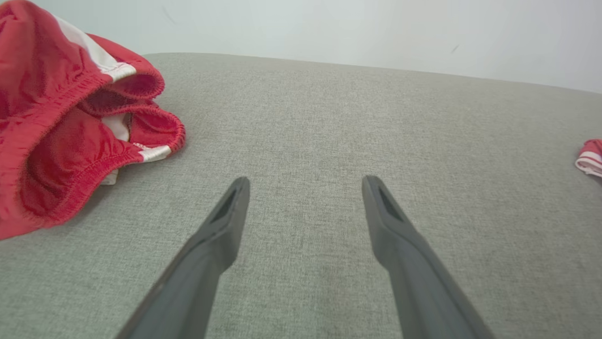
Between the crumpled garment at pixel x=36, y=119 and the surface at x=336, y=9, the one that lies farther from the camera is the surface at x=336, y=9.
Of the surface at x=64, y=128 and the surface at x=426, y=137, the more distant from the viewpoint is the surface at x=426, y=137.
The depth of the surface at x=51, y=119 is 0.154 m.
From the viewpoint of this photo, the surface at x=86, y=298 is 0.143 m away.
